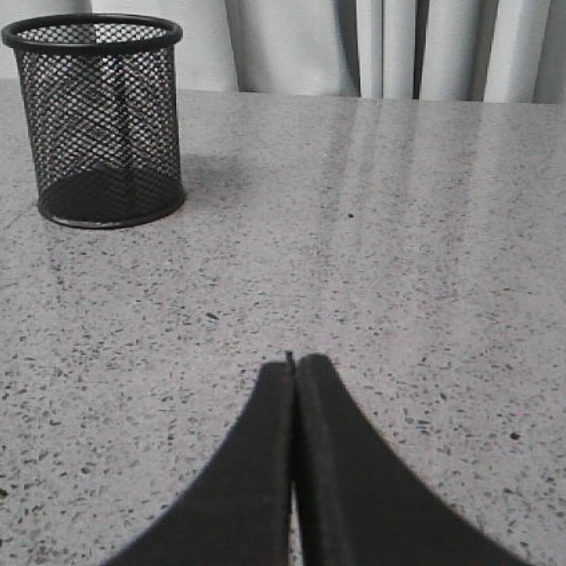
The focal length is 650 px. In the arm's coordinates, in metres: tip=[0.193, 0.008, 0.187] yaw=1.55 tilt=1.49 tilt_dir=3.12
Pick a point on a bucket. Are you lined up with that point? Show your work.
Bucket: pixel (100, 119)
Going straight down, the gripper lands: below the image
Error right in the image ≈ -0.095 m
Error up in the image ≈ 0.227 m
Image right, in the arm's axes = (cos(yaw), sin(yaw)) = (cos(1.55), sin(1.55)) = (0.021, 1.000)
Image up, in the arm's axes = (-sin(yaw), cos(yaw)) = (-1.000, 0.021)
Move = error right × image right + error up × image up = -0.095 × (0.021, 1.000) + 0.227 × (-1.000, 0.021) = (-0.229, -0.090) m
New position = tip + move = (0.193, 0.008) + (-0.229, -0.090) = (-0.036, -0.082) m
Distance to move = √((-0.229)² + (-0.090)²) = 0.246 m
Lined up (within 0.02 m)? 0.246 ≥ 0.02, so no
